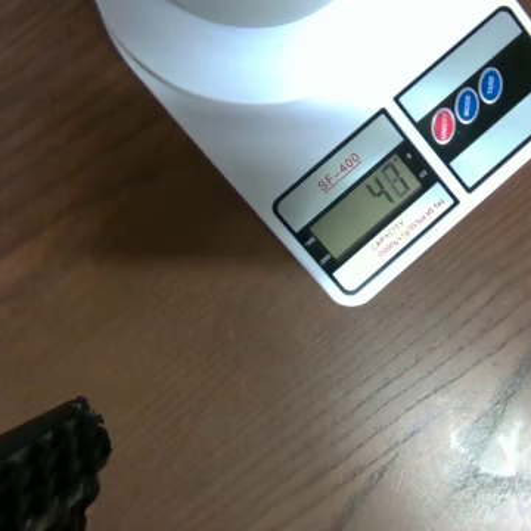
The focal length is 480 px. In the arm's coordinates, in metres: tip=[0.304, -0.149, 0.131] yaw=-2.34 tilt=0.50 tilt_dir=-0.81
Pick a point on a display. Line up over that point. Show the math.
Display: pixel (369, 199)
Spot straight below the gripper: (325, 346)
Error right in the image ≈ 0.020 m
Error up in the image ≈ 0.069 m
Image right, in the arm's axes = (cos(yaw), sin(yaw)) = (cos(-2.34), sin(-2.34)) = (-0.696, -0.718)
Image up, in the arm's axes = (-sin(yaw), cos(yaw)) = (0.718, -0.696)
Move = error right × image right + error up × image up = 0.020 × (-0.696, -0.718) + 0.069 × (0.718, -0.696) = (0.036, -0.062) m
New position = tip + move = (0.304, -0.149) + (0.036, -0.062) = (0.340, -0.211) m
Distance to move = √(0.036² + (-0.062)²) = 0.072 m
Already lined up (within 0.02 m)? 0.072 ≥ 0.02, so no
